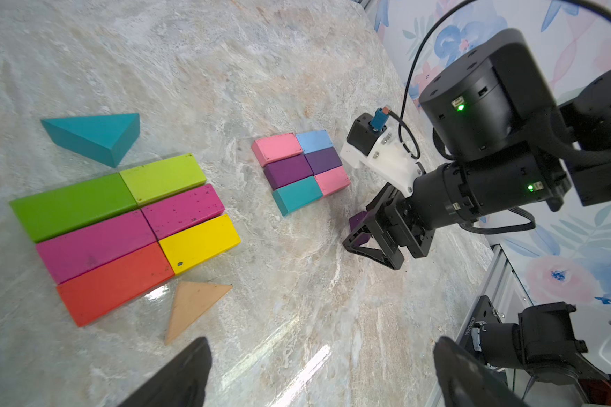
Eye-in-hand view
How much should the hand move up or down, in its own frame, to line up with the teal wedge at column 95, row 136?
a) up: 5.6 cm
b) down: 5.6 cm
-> a) up: 5.6 cm
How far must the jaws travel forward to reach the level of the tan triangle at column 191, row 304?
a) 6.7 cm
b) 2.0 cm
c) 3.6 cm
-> a) 6.7 cm
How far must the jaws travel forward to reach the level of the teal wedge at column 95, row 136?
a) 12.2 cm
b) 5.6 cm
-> a) 12.2 cm
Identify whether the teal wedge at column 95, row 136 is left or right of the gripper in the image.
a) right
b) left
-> b) left
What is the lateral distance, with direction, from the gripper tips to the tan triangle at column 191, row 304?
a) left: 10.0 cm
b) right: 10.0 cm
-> a) left: 10.0 cm
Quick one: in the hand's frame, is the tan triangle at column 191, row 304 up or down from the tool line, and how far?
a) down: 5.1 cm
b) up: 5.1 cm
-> a) down: 5.1 cm
